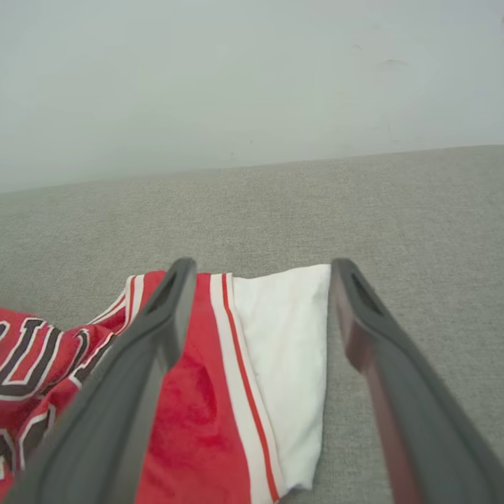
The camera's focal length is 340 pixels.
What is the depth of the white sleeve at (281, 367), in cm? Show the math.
Actual size: about 12.9 cm
Edges: (281, 273), (281, 473)
Apparent size = 473 - 273 = 200 px
Distance = focal length * actual size / apparent size = 340 * 12.9 / 200 = 21.9 cm
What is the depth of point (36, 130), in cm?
61.0
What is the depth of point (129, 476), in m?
0.061
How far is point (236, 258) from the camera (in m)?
0.299
